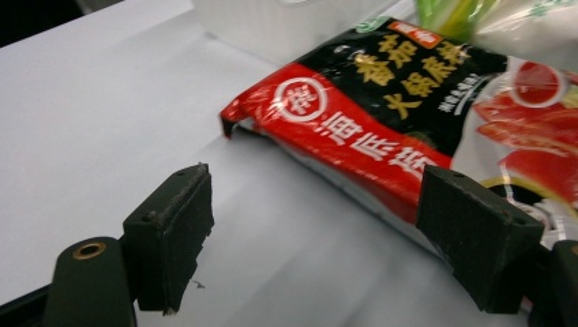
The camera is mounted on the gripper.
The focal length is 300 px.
- measured depth of the spot at pixel (41, 233): 6.0 inches
- measured depth of the spot at pixel (311, 224): 5.7 inches
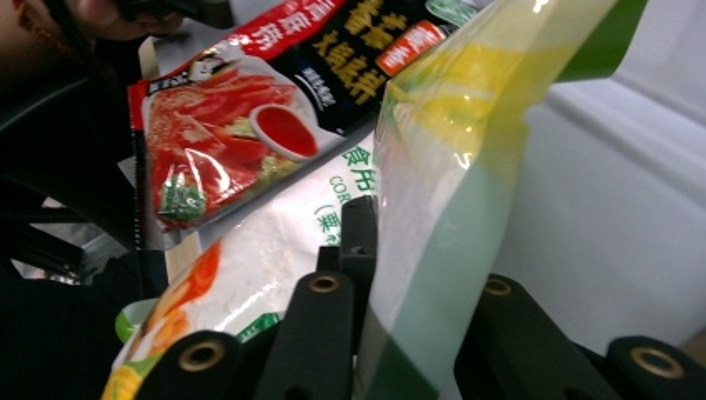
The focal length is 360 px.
- measured depth of the spot at pixel (258, 50): 9.3 inches
- measured depth of the spot at pixel (660, 90): 5.8 inches
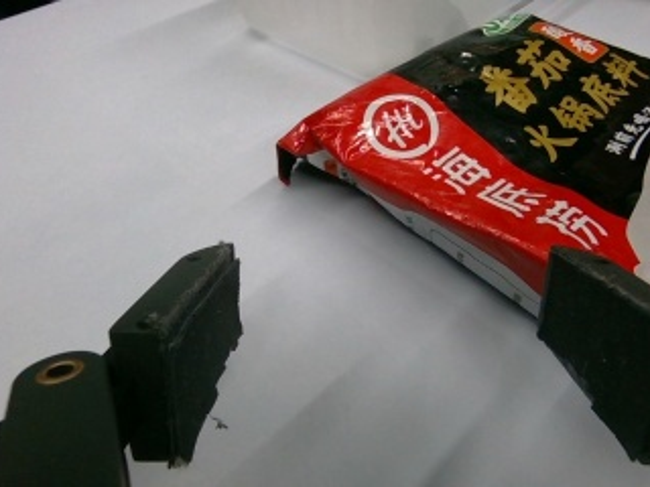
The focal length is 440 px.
- measured depth of the spot at pixel (261, 122): 8.7 inches
- measured depth of the spot at pixel (616, 143): 6.0 inches
